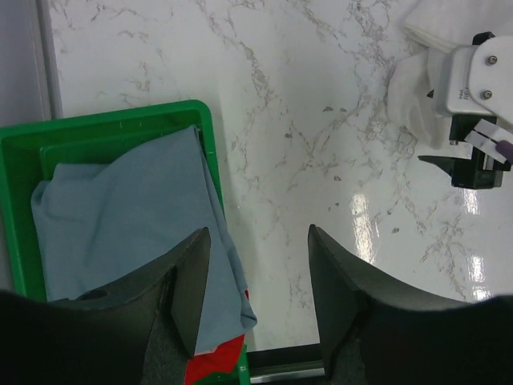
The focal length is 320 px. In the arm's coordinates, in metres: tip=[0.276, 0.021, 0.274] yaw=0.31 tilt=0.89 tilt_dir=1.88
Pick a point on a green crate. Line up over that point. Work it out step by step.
Green crate: pixel (21, 208)
Spot straight below the gripper: (261, 210)
Offset right in the image ~ -0.276 m
Offset up in the image ~ 0.005 m
Image right, in the arm's axes = (cos(yaw), sin(yaw)) = (cos(0.31), sin(0.31)) = (0.952, 0.305)
Image up, in the arm's axes = (-sin(yaw), cos(yaw)) = (-0.305, 0.952)
Move = offset right * image right + offset up * image up = -0.276 * (0.952, 0.305) + 0.005 * (-0.305, 0.952) = (-0.264, -0.079) m
Target = tip + move = (0.276, 0.021) + (-0.264, -0.079) = (0.012, -0.058) m
Distance to move = sqrt((-0.264)**2 + (-0.079)**2) = 0.276 m
Lined up already (within 0.02 m)? 0.276 >= 0.02, so no
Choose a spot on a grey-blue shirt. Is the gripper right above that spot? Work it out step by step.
Grey-blue shirt: pixel (120, 216)
Spot straight below the gripper: (261, 210)
Offset right in the image ~ -0.151 m
Offset up in the image ~ -0.003 m
Image right, in the arm's axes = (cos(yaw), sin(yaw)) = (cos(0.31), sin(0.31)) = (0.952, 0.305)
Image up, in the arm's axes = (-sin(yaw), cos(yaw)) = (-0.305, 0.952)
Move = offset right * image right + offset up * image up = -0.151 * (0.952, 0.305) + (-0.003) * (-0.305, 0.952) = (-0.143, -0.049) m
Target = tip + move = (0.276, 0.021) + (-0.143, -0.049) = (0.133, -0.028) m
Distance to move = sqrt((-0.143)**2 + (-0.049)**2) = 0.151 m
Lined up (within 0.02 m)? 0.151 >= 0.02, so no
